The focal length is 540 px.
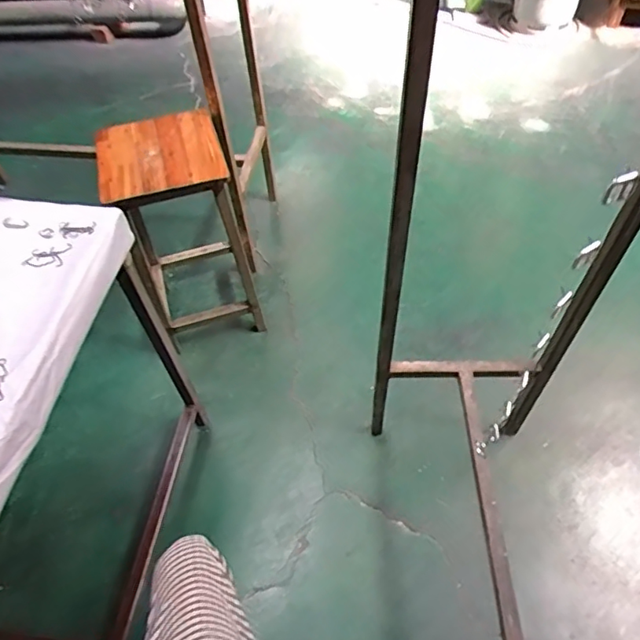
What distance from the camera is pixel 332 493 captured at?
1.450 m

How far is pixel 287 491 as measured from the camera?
1.496 meters

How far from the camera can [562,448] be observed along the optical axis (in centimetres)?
148.4

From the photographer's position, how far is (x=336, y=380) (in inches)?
69.59

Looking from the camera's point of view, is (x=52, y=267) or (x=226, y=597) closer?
(x=226, y=597)

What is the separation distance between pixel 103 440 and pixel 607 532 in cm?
142.8

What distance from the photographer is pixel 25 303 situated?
0.837m

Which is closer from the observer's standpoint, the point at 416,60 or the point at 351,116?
the point at 416,60

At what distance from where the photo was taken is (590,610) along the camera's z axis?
1.236 m

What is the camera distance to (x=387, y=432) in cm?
156.8

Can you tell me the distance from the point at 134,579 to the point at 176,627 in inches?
28.32

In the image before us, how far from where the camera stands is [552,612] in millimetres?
1251

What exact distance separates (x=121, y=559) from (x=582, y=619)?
44.53 inches

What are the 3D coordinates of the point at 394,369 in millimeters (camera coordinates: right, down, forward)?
(173, 116, 1250)

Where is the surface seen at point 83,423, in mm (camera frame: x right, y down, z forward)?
(-739, 323, 1682)

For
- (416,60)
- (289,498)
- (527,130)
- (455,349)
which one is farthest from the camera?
(527,130)

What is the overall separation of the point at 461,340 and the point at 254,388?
73.5 centimetres

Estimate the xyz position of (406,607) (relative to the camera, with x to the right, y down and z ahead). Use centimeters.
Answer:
(20.7, 68.3, 127.8)

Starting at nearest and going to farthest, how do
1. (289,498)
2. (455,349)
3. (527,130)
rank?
(289,498) < (455,349) < (527,130)

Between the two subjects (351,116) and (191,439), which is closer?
(191,439)

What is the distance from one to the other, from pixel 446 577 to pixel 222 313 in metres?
0.989

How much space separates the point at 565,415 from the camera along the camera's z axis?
1537 millimetres

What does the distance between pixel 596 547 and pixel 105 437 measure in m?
1.396
